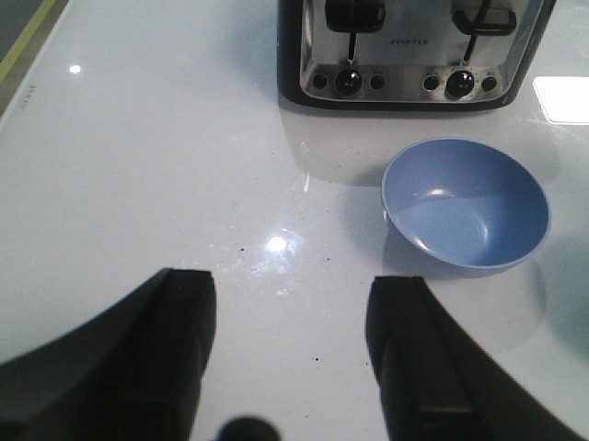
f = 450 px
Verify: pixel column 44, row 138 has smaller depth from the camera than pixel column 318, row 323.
no
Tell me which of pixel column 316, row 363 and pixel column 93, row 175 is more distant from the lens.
Pixel column 93, row 175, it's more distant.
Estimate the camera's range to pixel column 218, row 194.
Roughly 44.7 cm.
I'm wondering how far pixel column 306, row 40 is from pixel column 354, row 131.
Around 11.2 cm.
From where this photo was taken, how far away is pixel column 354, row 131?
I'd estimate 49.8 cm.
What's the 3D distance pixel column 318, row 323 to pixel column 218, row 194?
Somewhere around 16.4 cm.
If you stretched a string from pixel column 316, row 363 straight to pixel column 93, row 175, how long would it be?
It comes to 29.1 cm.
